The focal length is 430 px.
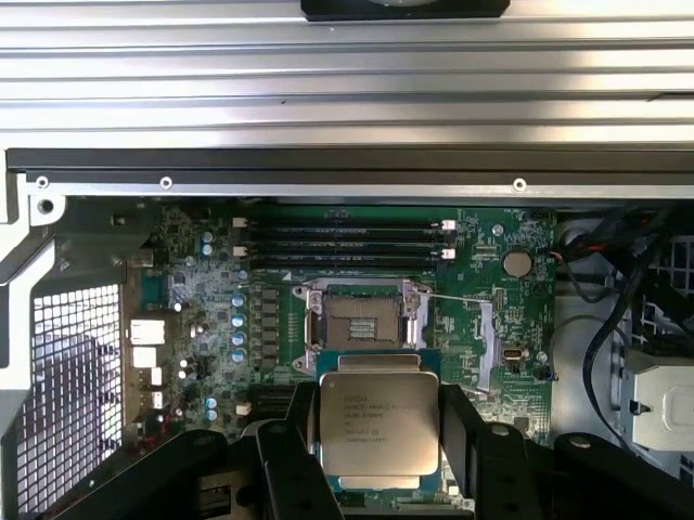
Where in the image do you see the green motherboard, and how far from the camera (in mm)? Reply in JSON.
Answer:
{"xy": [196, 314], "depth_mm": 323}

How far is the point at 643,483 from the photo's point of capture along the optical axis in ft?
0.27

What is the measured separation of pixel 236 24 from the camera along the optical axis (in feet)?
1.10

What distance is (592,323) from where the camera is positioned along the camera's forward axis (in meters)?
0.33

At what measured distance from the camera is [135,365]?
0.30 metres

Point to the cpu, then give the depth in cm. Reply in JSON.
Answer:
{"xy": [378, 426], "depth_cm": 13.5}

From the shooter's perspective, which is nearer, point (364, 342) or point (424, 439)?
point (424, 439)

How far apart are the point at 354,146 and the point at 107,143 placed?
0.643ft

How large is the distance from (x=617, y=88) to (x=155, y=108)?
0.36m

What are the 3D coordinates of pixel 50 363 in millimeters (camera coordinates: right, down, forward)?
(-149, 50, 213)

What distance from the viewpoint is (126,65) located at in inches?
13.36

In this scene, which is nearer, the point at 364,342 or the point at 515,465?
the point at 515,465

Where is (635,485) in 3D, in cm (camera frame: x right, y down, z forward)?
(5.5, 4.2, 8.1)

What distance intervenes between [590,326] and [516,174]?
8.75 inches

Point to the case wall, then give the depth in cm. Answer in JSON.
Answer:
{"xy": [347, 163], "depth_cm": 16.4}

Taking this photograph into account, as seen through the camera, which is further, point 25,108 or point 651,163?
point 25,108

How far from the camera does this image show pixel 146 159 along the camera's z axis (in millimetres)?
166

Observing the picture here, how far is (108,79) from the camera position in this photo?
340 millimetres

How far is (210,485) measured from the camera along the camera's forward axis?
0.09 metres

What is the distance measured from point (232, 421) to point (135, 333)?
99mm
